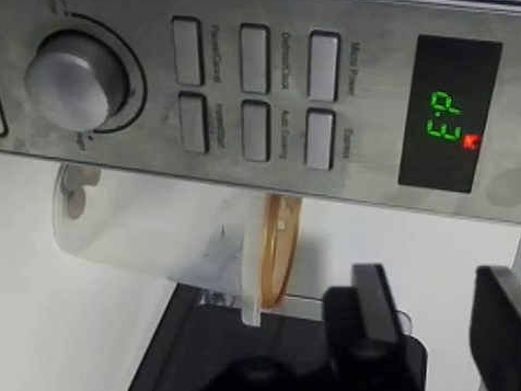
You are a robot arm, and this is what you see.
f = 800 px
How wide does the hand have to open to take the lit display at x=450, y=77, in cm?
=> It's about 2.4 cm across.
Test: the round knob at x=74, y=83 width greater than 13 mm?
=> Yep
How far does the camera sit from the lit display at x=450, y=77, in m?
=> The depth is 0.235 m.
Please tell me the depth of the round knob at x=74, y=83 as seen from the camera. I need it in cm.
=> The depth is 25.1 cm.
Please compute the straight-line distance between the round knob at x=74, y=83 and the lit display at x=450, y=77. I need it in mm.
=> About 116 mm apart.
